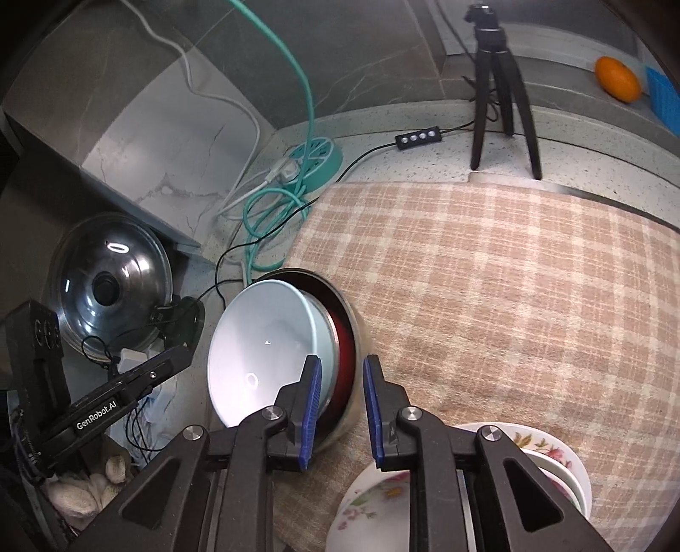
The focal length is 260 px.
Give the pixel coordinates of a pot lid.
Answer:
[113,280]

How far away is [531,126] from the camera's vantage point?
0.581 ft

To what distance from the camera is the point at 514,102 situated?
219 millimetres

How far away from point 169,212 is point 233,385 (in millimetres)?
337

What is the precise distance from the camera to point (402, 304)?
0.741 feet

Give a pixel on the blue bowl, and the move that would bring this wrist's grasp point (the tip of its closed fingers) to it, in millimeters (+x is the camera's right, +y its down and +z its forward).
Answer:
[264,348], offset (-57, 2, 54)

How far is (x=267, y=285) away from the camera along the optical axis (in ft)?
0.578

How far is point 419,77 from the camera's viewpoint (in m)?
0.261

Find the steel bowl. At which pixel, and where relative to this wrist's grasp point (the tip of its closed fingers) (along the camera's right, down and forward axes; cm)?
(355,340), offset (0.8, -0.9, 2.9)

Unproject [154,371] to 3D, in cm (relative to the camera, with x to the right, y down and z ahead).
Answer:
(-13.8, 5.6, 15.3)

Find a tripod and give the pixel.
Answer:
(497, 84)

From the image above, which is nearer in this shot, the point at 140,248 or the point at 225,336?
the point at 225,336

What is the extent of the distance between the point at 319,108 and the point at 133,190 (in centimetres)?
34.5

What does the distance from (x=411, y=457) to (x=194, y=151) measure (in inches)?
19.60

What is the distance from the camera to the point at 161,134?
0.293 metres

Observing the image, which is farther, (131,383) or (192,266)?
(192,266)

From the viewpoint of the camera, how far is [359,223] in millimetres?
284

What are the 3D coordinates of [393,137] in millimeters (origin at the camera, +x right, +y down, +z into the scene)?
(84, -255, 363)

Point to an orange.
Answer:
(616, 78)

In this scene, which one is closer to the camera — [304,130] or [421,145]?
[421,145]

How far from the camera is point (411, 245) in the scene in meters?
0.243

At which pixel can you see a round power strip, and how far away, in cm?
(315, 161), 37.9 cm

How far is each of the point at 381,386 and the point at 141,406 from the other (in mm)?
540
